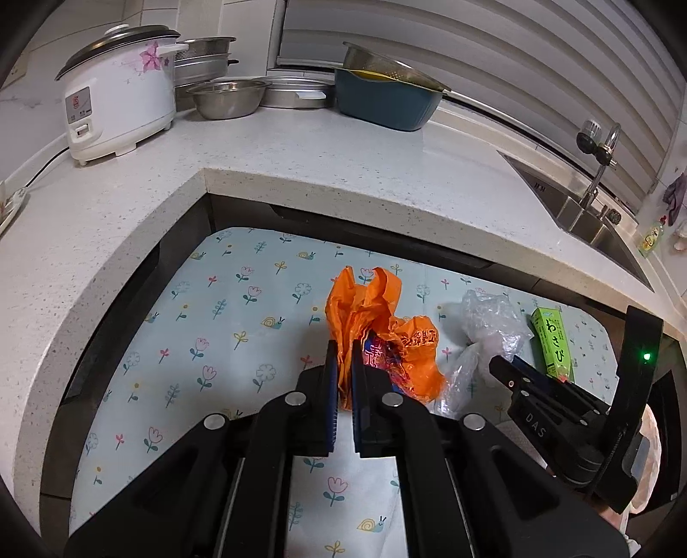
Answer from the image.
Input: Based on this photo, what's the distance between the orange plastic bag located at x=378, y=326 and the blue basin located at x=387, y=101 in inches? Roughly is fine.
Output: 19 inches
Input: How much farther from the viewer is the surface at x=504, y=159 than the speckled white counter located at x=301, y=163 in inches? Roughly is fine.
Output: 11 inches
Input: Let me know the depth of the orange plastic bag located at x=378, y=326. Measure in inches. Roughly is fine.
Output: 6 inches
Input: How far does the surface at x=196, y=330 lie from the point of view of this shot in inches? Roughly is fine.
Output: 9 inches
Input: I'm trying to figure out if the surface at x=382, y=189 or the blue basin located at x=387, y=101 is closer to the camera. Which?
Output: the surface at x=382, y=189
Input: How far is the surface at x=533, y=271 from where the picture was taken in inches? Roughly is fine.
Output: 12 inches
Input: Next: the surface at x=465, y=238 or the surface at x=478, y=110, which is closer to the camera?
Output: the surface at x=465, y=238
